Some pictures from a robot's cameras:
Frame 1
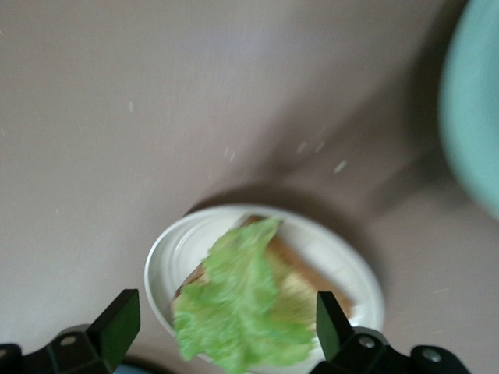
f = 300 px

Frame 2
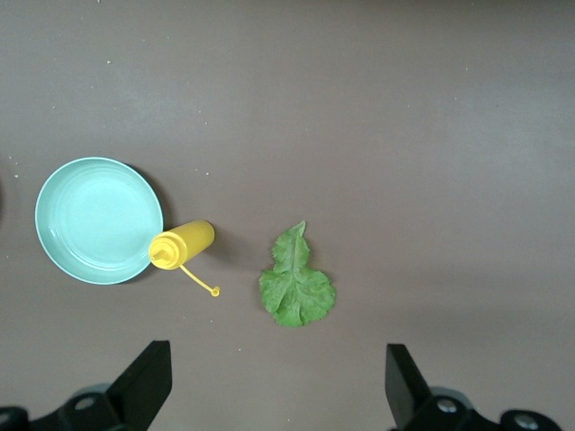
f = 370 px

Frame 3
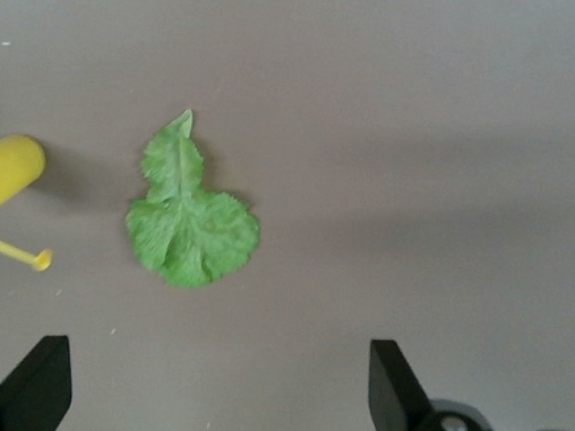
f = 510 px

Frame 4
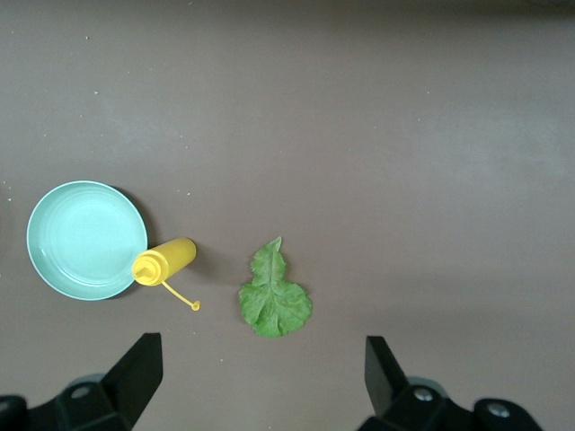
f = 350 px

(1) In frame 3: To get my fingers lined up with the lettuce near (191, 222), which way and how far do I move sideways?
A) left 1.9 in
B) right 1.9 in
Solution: A) left 1.9 in
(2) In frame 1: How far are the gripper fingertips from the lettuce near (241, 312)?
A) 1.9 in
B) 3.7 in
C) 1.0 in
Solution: B) 3.7 in
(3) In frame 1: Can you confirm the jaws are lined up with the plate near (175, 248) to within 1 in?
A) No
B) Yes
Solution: A) No
